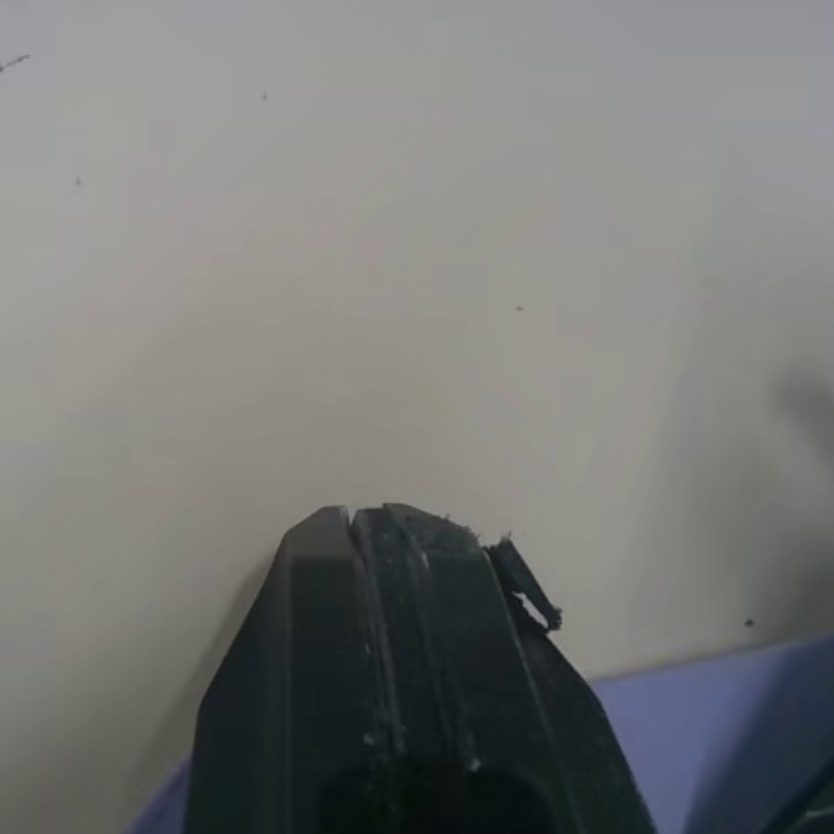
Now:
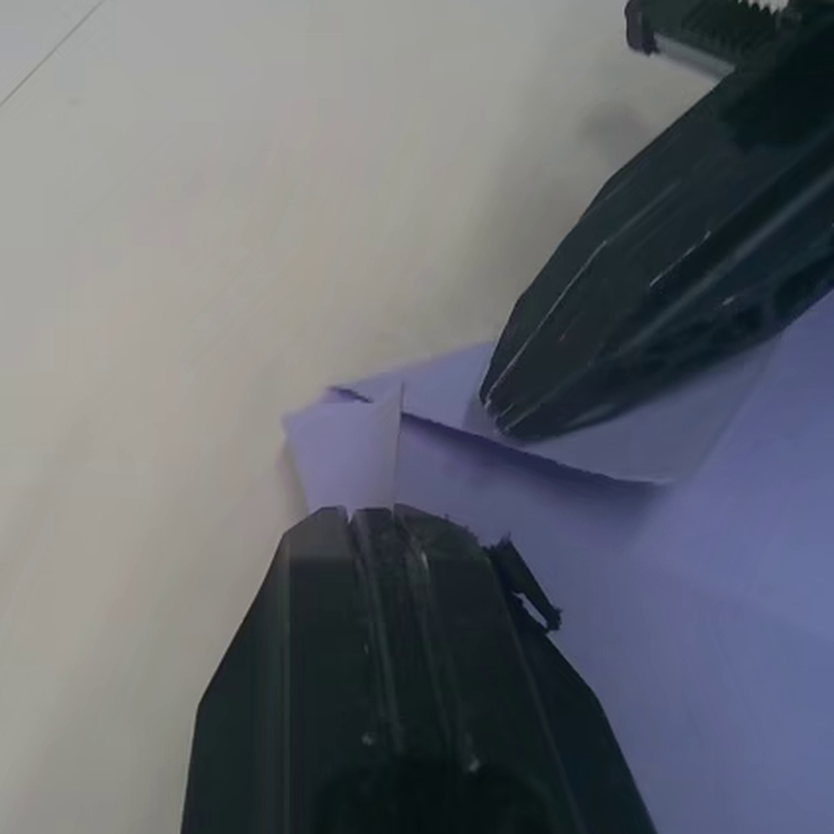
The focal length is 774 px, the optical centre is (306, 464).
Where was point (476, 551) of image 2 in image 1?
on the gripper
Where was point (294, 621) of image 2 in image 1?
on the gripper
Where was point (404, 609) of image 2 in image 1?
on the gripper
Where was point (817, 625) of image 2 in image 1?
out of view
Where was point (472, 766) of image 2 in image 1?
on the gripper
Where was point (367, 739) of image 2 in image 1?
on the gripper
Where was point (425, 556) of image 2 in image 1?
on the gripper
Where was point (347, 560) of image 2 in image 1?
on the gripper
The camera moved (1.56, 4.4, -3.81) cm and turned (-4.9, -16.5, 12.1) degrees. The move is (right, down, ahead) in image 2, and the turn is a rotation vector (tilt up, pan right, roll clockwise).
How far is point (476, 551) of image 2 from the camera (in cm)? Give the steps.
Same point in image 1: it moves with the camera, so can't triangulate
Depth: about 7.7 cm
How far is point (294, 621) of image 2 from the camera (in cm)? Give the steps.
Same point in image 1: it moves with the camera, so can't triangulate
Depth: about 6.4 cm
